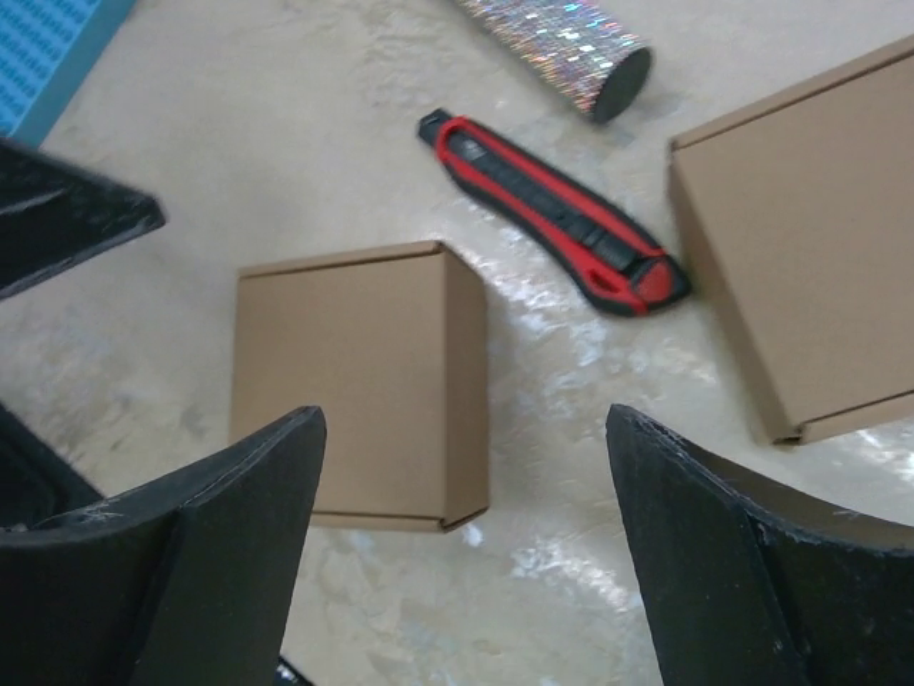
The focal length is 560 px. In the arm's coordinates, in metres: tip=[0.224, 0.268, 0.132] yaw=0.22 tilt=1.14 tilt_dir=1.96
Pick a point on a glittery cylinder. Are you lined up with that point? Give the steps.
Glittery cylinder: pixel (576, 46)
Where the gripper would land if lowered straight down: (554, 447)
Error right in the image: about 0.026 m
Error up in the image: about 0.171 m
Image right, in the arm's axes = (cos(yaw), sin(yaw)) = (cos(0.22), sin(0.22)) = (0.976, 0.218)
Image up, in the arm's axes = (-sin(yaw), cos(yaw)) = (-0.218, 0.976)
Move = error right * image right + error up * image up = 0.026 * (0.976, 0.218) + 0.171 * (-0.218, 0.976) = (-0.012, 0.173) m
Target = tip + move = (0.224, 0.268) + (-0.012, 0.173) = (0.212, 0.441) m
Distance to move = sqrt((-0.012)^2 + 0.173^2) = 0.173 m
Lined up (within 0.02 m)? 0.173 >= 0.02, so no
